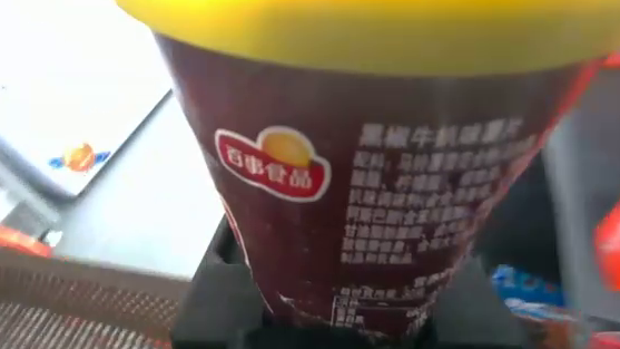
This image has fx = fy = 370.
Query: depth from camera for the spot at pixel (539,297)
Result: 54.9 cm
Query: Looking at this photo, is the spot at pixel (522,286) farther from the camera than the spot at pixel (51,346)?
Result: yep
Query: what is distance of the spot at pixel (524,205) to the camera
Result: 58.0 cm
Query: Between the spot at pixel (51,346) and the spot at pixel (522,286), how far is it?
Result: 61.3 cm
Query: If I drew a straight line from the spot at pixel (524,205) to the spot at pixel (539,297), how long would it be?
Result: 13.4 cm
